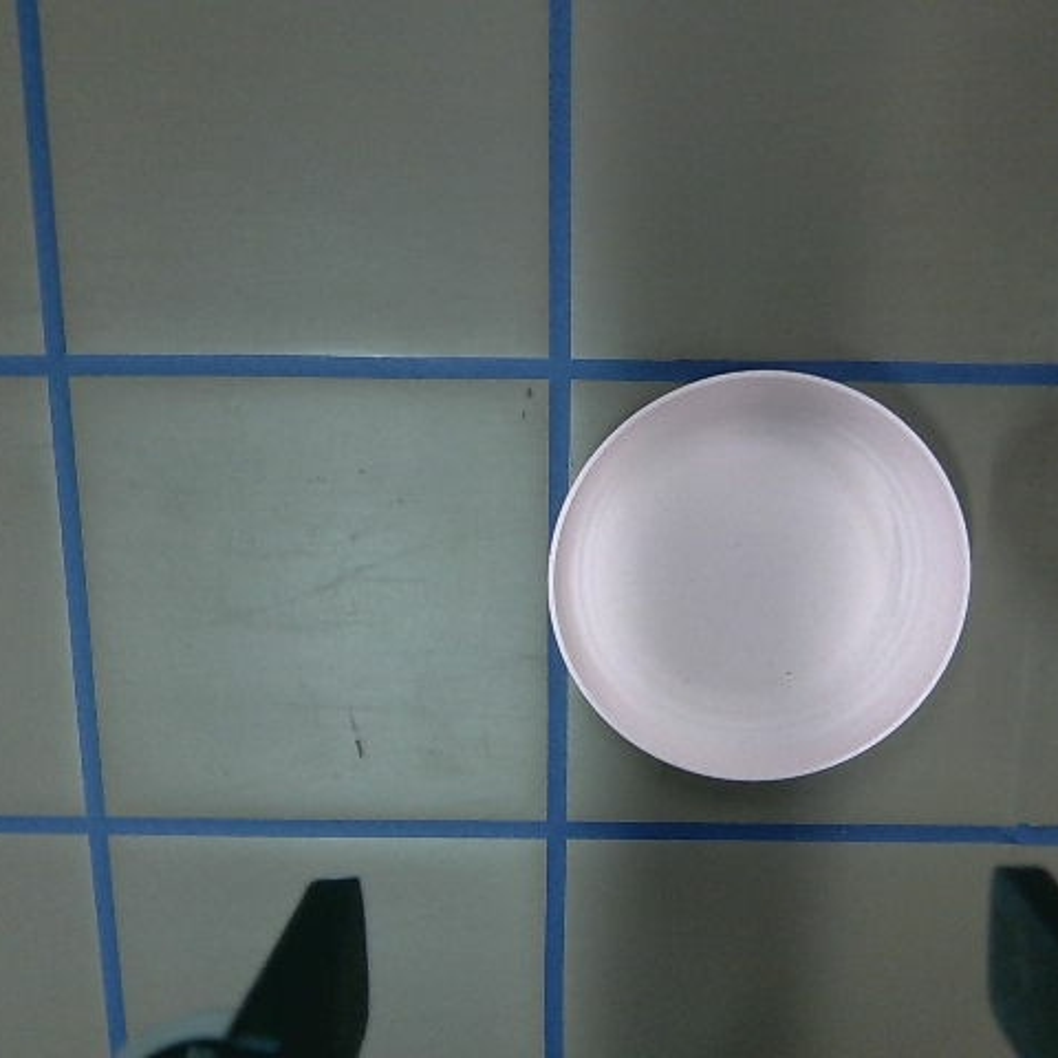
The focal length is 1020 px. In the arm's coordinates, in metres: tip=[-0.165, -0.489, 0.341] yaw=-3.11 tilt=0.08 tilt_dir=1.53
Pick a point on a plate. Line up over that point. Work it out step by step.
Plate: pixel (763, 552)
Where the gripper would land: (619, 519)
Offset right in the image ≈ 0.071 m
Offset up in the image ≈ -0.017 m
Image right, in the arm's axes = (cos(yaw), sin(yaw)) = (cos(-3.11), sin(-3.11)) = (-1.000, -0.032)
Image up, in the arm's axes = (-sin(yaw), cos(yaw)) = (0.032, -1.000)
Move = offset right × image right + offset up × image up = 0.071 × (-1.000, -0.032) + (-0.017) × (0.032, -1.000) = (-0.072, 0.015) m
New position = tip + move = (-0.165, -0.489) + (-0.072, 0.015) = (-0.237, -0.474) m
Length of the move = √((-0.072)² + 0.015²) = 0.074 m
Lined up to begin with (within 0.02 m)? 0.074 ≥ 0.02, so no
